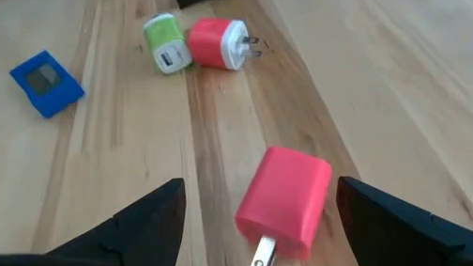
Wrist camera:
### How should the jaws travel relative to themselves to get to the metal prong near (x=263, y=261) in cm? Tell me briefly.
Estimate: 0.1 cm left, 3.6 cm down and 0.3 cm forward.

